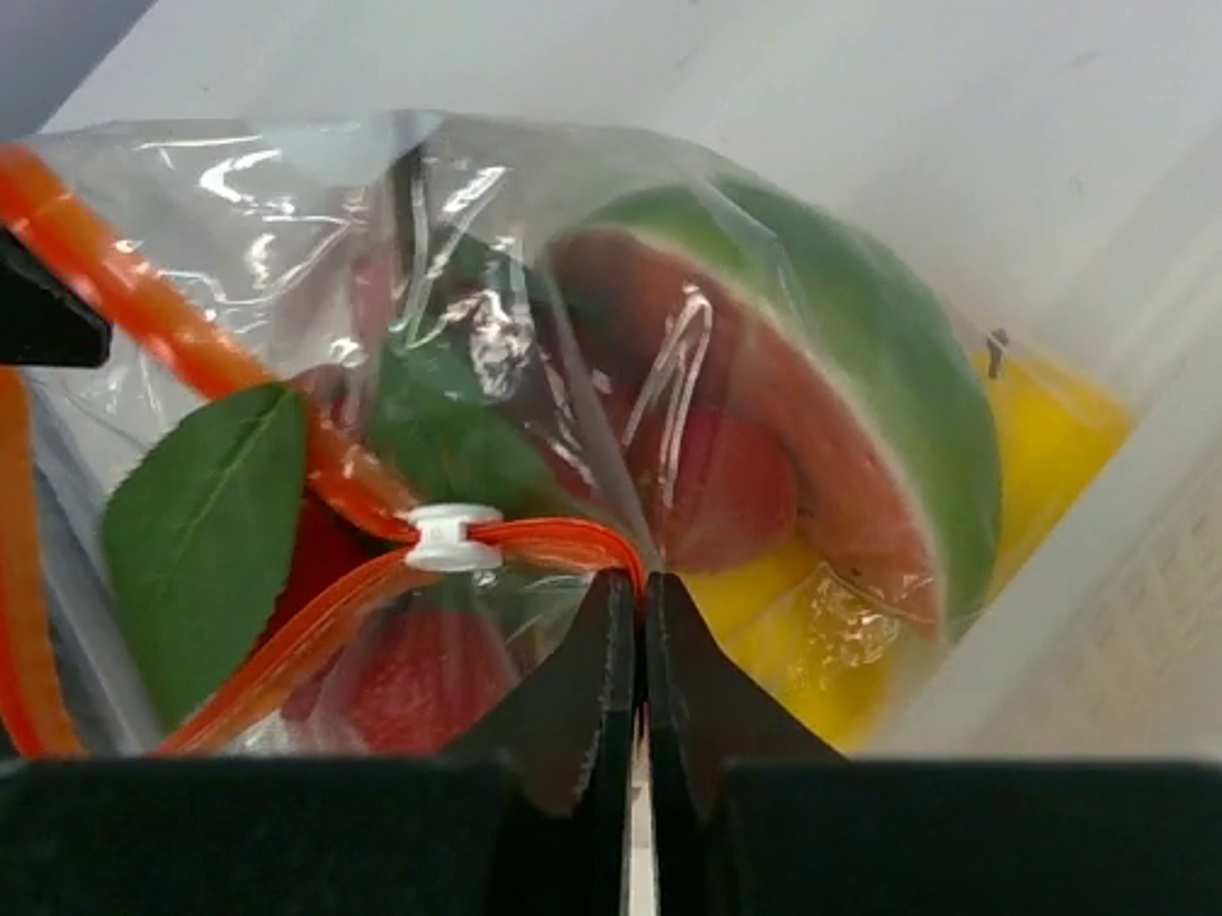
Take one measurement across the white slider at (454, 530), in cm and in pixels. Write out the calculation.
Physical span ≈ 1.1 cm
Endpoints: (454, 504), (454, 572)
Apparent span = 572 - 504 = 68 px
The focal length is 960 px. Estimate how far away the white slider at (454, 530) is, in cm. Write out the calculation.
Depth = focal length · physical span / apparent span = 960 · 1.1 / 68 = 15.5 cm
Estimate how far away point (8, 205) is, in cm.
17.1
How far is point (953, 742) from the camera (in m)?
0.18
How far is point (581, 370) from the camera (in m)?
0.18
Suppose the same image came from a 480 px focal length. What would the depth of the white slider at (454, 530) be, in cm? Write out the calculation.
Depth = focal length · physical span / apparent span = 480 · 1.1 / 68 = 7.8 cm
